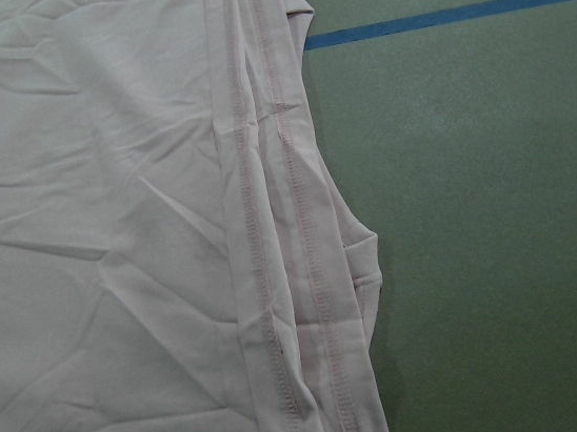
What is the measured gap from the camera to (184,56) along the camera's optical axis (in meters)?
0.310

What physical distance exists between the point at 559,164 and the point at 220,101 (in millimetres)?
188

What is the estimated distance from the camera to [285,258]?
25.0cm

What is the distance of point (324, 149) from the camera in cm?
27.1

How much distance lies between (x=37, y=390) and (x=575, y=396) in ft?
0.838

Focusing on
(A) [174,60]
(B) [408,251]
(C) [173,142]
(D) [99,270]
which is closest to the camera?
(B) [408,251]

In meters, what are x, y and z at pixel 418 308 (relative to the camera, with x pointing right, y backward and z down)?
(0.062, -0.232, 0.044)

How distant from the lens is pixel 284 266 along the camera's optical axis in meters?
0.249

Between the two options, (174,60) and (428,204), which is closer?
(428,204)

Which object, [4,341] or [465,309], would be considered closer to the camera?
[465,309]

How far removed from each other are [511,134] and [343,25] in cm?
11.9

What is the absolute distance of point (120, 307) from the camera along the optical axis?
0.844 ft

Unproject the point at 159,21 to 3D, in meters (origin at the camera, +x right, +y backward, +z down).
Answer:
(-0.085, -0.324, -0.129)

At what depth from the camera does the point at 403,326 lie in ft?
0.755

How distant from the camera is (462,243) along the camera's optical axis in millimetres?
239

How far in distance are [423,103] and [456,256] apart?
8.9 cm

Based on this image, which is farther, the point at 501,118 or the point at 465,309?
the point at 501,118

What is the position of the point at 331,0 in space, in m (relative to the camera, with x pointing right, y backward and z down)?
(0.027, -0.307, -0.136)

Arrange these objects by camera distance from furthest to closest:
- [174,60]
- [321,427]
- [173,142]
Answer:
1. [174,60]
2. [173,142]
3. [321,427]

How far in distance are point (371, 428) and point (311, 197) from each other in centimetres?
11.5

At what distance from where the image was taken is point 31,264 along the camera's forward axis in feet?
0.907

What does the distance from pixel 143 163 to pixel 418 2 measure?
191 mm

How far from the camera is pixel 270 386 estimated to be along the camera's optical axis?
9.00 inches
